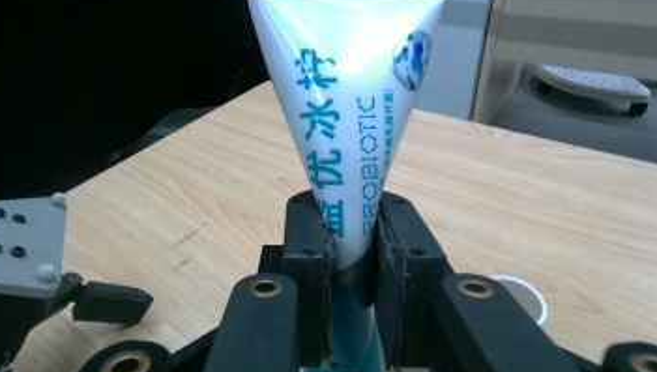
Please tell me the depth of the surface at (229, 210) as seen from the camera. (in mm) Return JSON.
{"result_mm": 339}
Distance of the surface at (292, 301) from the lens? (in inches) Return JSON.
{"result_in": 2.6}
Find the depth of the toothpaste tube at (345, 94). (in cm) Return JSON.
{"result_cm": 7.7}
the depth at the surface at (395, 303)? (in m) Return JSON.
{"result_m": 0.078}
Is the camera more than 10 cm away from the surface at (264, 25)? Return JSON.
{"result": false}
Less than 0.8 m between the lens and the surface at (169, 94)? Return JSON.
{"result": false}
